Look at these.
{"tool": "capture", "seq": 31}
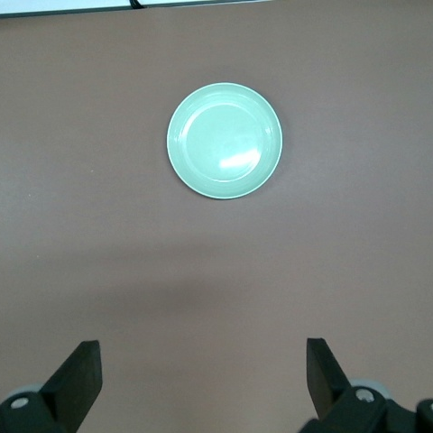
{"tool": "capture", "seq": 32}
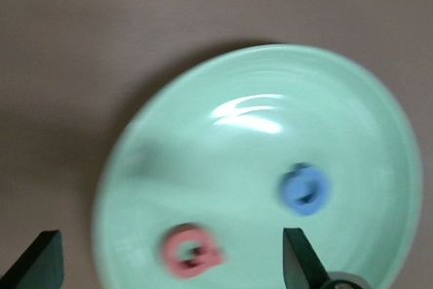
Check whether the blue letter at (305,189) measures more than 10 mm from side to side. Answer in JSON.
{"value": true}
